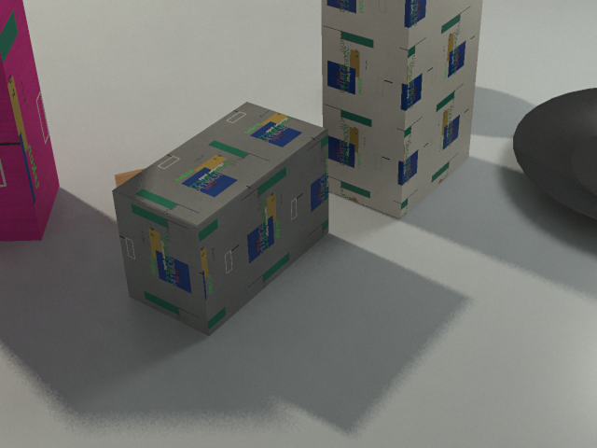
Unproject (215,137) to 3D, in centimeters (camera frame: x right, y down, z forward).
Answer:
(-4.9, -5.1, 58.8)

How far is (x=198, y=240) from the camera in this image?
521 millimetres

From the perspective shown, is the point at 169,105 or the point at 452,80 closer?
the point at 452,80

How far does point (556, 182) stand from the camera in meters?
0.657

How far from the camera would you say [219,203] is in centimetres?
53.2

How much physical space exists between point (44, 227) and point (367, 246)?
211 mm

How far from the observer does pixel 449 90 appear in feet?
2.105

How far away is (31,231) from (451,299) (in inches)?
10.59

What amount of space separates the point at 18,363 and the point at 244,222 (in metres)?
0.147

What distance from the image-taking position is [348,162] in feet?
2.138

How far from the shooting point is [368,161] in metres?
0.640

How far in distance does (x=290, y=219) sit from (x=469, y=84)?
0.167m

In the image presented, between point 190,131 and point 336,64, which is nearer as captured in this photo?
point 336,64

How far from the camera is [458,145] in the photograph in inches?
26.95

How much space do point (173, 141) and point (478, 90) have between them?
246 millimetres

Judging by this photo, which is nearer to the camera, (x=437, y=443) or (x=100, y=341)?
(x=437, y=443)

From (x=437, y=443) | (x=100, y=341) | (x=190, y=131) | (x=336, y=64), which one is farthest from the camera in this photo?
(x=190, y=131)

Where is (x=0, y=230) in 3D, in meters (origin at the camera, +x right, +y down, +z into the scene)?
(-0.191, 0.004, 0.634)

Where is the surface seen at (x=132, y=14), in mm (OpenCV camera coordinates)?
(-155, -195, 924)

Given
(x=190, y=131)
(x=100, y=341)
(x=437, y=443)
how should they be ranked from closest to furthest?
(x=437, y=443), (x=100, y=341), (x=190, y=131)

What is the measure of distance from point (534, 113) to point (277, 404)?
32.6 centimetres

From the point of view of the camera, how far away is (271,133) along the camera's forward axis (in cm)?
59.0

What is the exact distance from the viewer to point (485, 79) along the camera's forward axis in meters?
0.803
